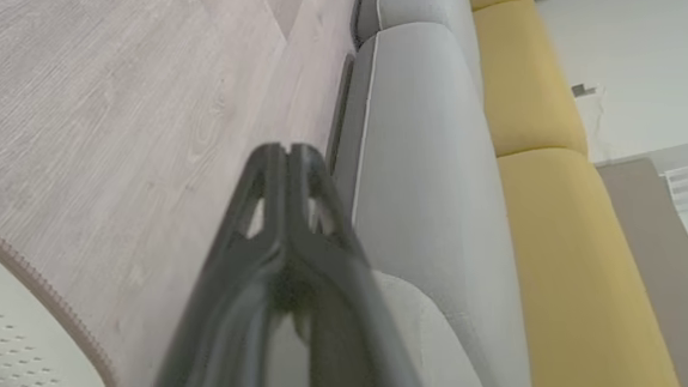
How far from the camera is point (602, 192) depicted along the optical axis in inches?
77.35

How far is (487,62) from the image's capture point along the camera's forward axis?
2522mm

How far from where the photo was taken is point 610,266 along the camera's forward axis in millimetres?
1686

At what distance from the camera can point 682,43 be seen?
8.909ft

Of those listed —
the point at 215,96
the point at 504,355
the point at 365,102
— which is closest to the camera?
the point at 215,96

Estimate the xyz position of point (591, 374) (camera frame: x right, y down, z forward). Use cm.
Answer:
(57.3, 41.2, 148.2)

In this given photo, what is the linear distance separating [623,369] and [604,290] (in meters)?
0.224

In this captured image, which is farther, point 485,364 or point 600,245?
point 600,245

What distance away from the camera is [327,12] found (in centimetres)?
175.9

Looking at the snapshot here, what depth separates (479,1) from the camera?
2.924m

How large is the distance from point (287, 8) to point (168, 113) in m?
0.679

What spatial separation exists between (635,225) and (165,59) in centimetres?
178.7

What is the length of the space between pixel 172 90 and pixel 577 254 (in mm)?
1282

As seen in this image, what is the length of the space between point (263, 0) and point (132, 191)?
0.700m

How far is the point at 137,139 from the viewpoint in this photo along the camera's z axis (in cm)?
79.3

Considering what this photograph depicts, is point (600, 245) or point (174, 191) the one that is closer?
point (174, 191)

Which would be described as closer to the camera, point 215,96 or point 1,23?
point 1,23

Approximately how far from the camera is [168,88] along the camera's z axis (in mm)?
885

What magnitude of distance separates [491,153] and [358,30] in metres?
0.630

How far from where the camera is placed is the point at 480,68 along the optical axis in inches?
92.49

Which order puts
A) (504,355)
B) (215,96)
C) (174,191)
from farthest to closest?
(504,355) → (215,96) → (174,191)

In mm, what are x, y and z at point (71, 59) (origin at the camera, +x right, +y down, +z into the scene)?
(-345, -167, 697)

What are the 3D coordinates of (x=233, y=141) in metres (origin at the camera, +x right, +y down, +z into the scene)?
(-0.201, -0.094, 1.048)
